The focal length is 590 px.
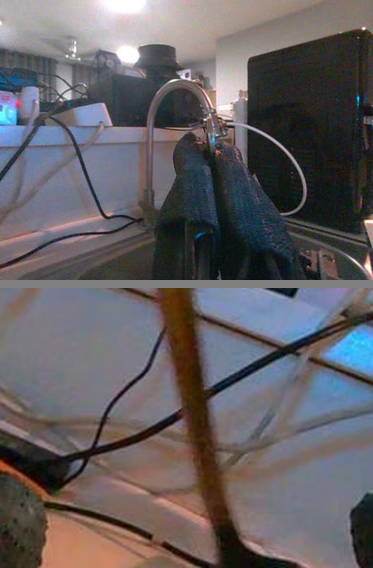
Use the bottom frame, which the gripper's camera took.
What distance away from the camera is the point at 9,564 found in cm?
8.1

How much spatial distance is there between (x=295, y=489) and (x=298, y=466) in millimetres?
20

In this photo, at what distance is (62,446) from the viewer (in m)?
0.535

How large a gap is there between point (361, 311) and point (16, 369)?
319mm

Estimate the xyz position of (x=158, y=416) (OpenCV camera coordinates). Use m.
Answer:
(-0.026, -0.010, 0.509)

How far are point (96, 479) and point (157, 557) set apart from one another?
98 millimetres

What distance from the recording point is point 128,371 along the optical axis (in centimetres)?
51.9

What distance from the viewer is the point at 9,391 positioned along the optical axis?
0.561 metres

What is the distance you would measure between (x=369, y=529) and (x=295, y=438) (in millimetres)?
381

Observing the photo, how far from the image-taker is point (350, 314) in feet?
1.489

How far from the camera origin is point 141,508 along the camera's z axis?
517 millimetres

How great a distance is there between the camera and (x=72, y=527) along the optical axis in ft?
1.556

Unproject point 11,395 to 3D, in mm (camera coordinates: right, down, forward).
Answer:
(-171, -31, 560)

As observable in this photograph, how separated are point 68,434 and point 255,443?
17.6cm

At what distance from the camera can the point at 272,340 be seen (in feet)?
1.554

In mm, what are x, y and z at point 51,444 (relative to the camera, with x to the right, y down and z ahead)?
(-128, 16, 538)

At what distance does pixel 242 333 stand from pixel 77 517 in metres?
0.211

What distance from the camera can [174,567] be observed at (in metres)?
0.474
